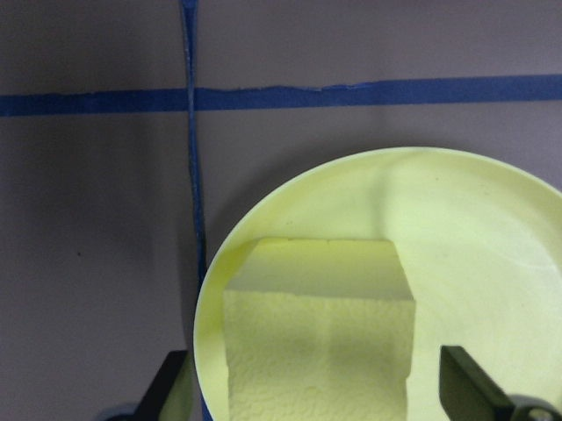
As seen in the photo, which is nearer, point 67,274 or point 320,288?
point 320,288

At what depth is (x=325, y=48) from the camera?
0.594 feet

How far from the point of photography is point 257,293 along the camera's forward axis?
141mm

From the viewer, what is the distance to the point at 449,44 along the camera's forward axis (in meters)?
0.17

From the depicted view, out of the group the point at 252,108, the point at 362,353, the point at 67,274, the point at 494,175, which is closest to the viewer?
the point at 362,353

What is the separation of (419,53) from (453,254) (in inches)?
3.62

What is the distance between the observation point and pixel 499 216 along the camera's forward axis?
180mm

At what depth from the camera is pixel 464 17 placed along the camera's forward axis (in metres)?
0.17

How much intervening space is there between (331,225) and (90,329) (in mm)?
150

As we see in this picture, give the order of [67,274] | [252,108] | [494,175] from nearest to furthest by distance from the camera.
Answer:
[494,175] → [252,108] → [67,274]

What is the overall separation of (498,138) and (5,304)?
0.904ft

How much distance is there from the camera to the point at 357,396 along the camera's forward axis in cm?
14.3

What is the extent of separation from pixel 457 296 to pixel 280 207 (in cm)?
9.4

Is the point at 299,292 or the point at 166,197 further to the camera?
the point at 166,197

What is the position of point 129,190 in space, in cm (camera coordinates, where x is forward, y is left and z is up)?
(20.9, 8.0, 1.0)

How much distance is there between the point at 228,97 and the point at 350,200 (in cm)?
7.5

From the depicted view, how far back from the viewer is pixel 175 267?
0.21 metres

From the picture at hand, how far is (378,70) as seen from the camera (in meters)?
0.18

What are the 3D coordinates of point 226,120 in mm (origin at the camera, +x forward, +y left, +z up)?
(195, 28, 43)

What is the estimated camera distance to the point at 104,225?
0.705ft

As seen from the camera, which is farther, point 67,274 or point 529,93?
point 67,274

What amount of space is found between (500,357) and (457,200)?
82 mm

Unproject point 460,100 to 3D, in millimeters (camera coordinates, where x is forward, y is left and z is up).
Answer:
(178, -77, 48)
